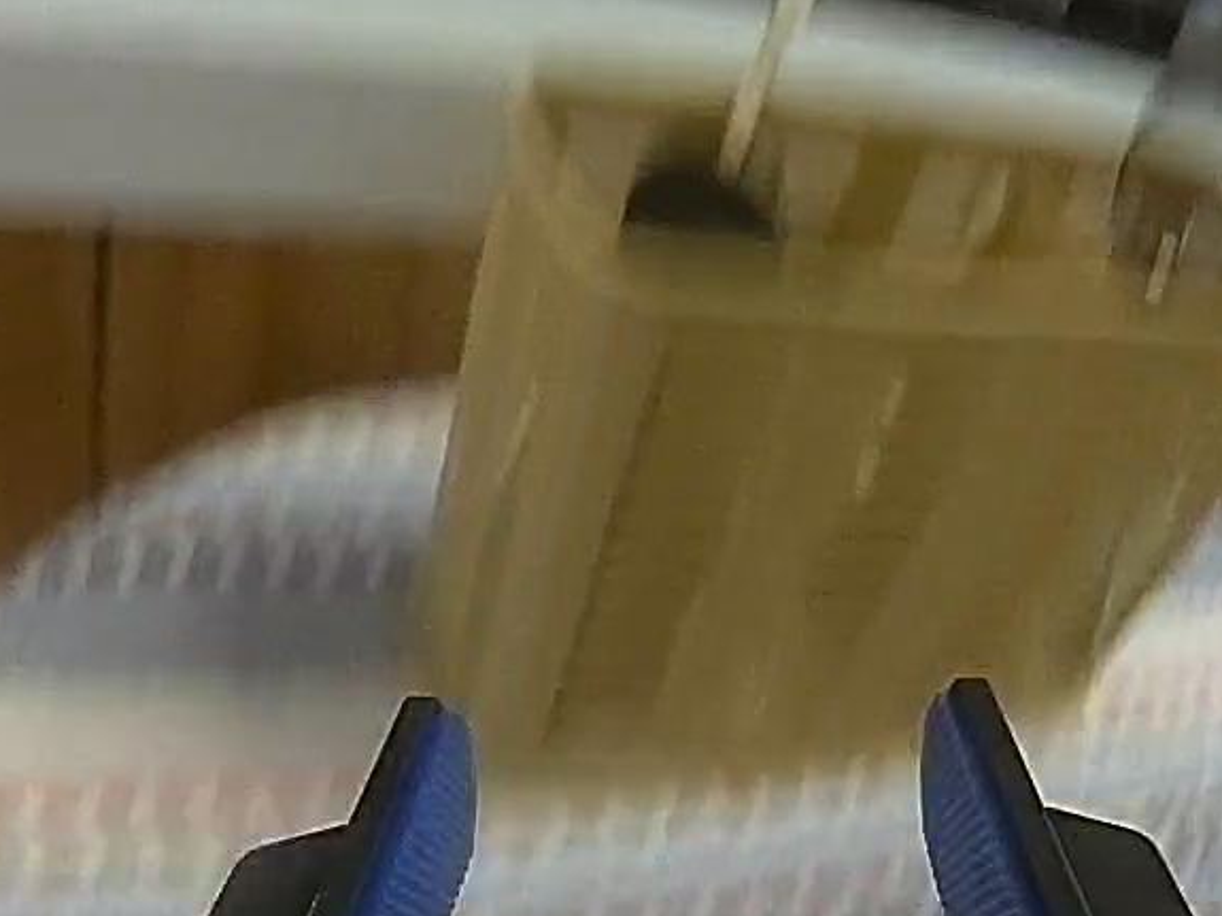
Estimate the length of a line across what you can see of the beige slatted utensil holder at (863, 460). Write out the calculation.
Physical span ≈ 15.1 cm
Edges: (840, 759), (929, 127)
Span in the image = √((929 - 840)² + (759 - 127)²) = 638 px
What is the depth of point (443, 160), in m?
0.327
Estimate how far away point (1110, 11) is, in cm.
58.8
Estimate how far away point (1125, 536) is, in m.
0.296
